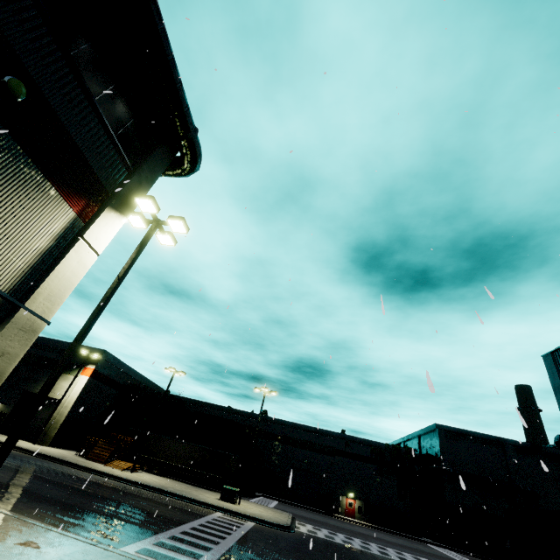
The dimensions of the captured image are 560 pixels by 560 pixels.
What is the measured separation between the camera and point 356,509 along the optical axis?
42188mm

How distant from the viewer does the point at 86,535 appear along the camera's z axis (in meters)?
9.68

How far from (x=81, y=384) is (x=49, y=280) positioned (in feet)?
109

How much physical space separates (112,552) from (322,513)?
42566 millimetres

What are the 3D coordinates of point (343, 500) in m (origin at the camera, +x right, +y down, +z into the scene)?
(9.73, 33.75, 42.94)

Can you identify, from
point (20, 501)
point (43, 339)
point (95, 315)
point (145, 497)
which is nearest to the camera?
point (95, 315)

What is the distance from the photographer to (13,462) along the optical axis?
18.7 m

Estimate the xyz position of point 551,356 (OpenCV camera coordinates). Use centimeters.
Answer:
(2073, 584, 2136)

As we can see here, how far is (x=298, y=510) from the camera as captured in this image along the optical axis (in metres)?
36.5

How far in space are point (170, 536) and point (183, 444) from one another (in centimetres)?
2599

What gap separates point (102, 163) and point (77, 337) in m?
5.63

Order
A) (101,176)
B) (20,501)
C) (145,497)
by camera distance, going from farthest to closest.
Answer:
1. (145,497)
2. (20,501)
3. (101,176)

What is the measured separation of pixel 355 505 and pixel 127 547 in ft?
146

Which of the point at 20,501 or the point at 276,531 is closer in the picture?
the point at 20,501

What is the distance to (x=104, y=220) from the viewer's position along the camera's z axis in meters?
9.37

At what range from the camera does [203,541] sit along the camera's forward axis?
1263cm

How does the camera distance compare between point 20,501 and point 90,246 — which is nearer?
point 90,246

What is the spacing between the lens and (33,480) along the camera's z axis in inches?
602

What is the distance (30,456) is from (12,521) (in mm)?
20325

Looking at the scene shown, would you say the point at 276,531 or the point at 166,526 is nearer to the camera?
the point at 166,526

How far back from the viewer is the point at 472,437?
46969mm

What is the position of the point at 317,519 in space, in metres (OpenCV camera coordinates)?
(4.29, 27.62, 32.31)

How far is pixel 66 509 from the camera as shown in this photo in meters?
11.9
